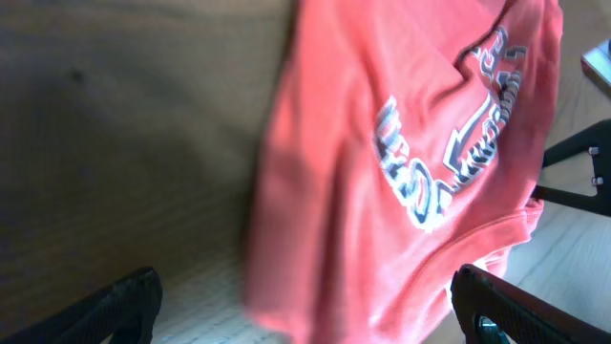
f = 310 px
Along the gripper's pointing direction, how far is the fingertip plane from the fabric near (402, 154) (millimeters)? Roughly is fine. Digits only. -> 125
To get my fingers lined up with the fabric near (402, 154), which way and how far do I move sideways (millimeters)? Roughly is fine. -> 65 to the right
